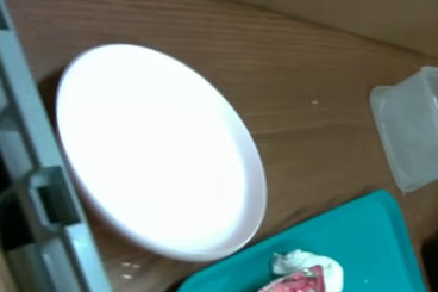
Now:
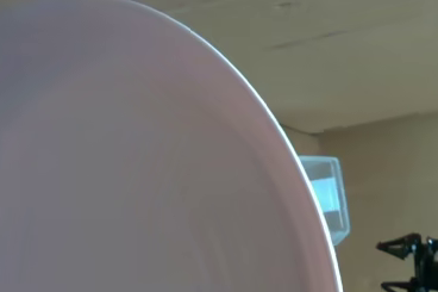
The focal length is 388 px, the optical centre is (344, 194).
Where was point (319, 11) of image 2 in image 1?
out of view
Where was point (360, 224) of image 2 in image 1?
out of view
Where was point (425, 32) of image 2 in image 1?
out of view
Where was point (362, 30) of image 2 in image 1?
out of view
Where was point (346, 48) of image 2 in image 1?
out of view
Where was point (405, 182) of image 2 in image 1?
out of view
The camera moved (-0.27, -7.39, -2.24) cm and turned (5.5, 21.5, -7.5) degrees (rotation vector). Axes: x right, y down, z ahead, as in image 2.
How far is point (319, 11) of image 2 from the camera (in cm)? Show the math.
In image 1: out of view, so can't triangulate
Depth by eye ≈ 35.0 cm
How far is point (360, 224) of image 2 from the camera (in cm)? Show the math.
In image 1: out of view, so can't triangulate
Depth by eye ≈ 119.4 cm
